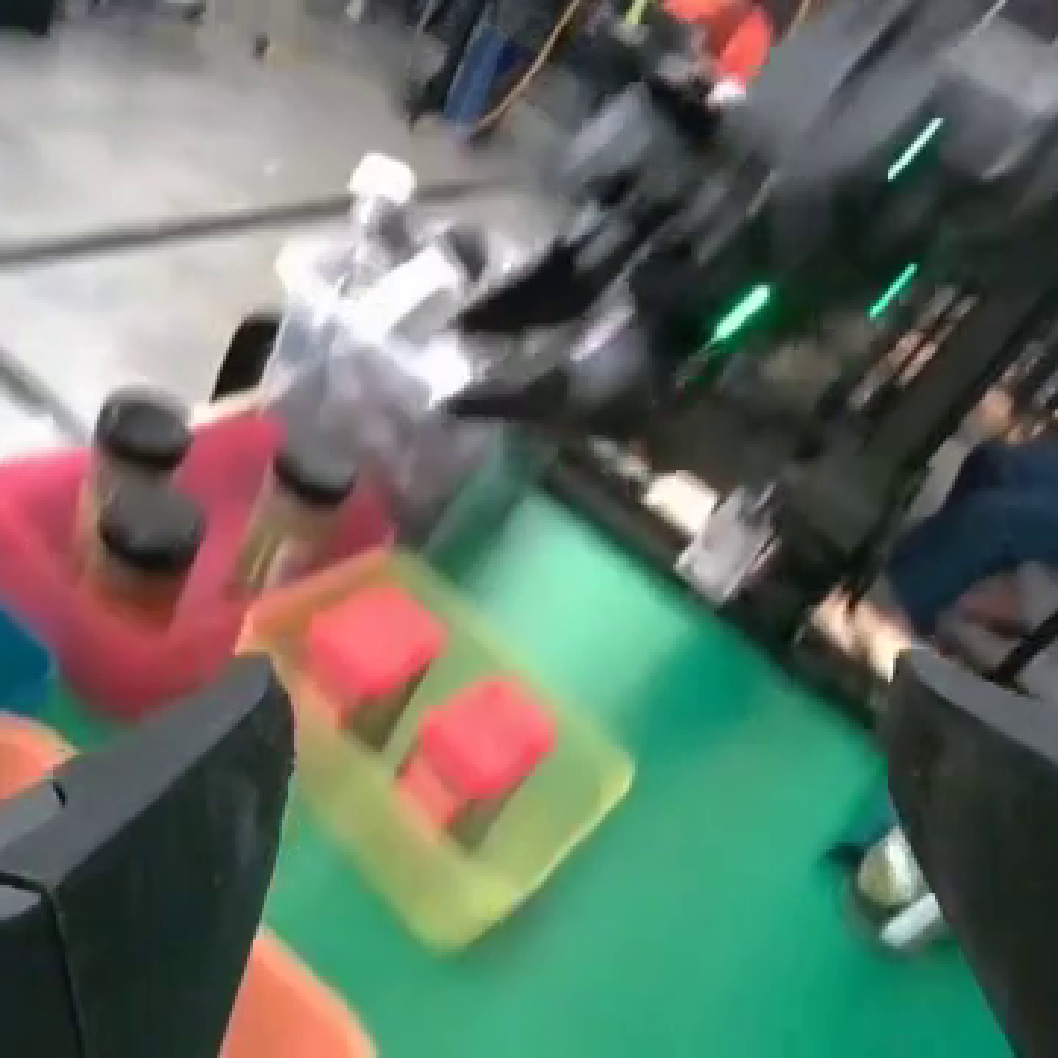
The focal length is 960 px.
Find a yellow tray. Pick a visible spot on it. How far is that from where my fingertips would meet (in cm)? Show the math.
Where the fingertips would meet: pixel (585, 703), depth: about 11.0 cm
Yellow tray: pixel (451, 886), depth: about 42.9 cm
Ahead = object depth - fingertip depth = 42.9 - 11.0 = 31.9 cm
Right of the fingertips: about -3.1 cm
Down from the fingertips: about 13.9 cm
Distance = sqrt(ahead^2 + right^2 + down^2) = sqrt(31.9^2 + (-3.1)^2 + 13.9^2) = 34.9 cm
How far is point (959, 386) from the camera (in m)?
0.639
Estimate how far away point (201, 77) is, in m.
3.616
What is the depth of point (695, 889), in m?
0.545
